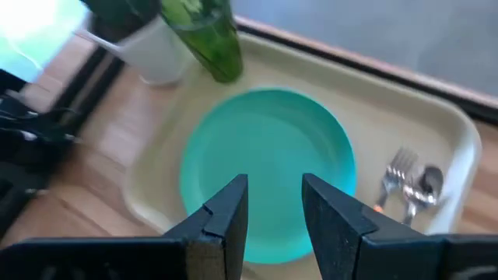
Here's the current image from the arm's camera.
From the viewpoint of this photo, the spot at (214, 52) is 362 millimetres away.
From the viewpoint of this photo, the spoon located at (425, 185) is 327 millimetres away.
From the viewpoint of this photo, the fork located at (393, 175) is 357 millimetres away.
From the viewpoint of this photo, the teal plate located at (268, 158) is 392 millimetres away.
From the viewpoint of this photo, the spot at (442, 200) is 328 millimetres away.
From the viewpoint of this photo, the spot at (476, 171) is 343 millimetres away.
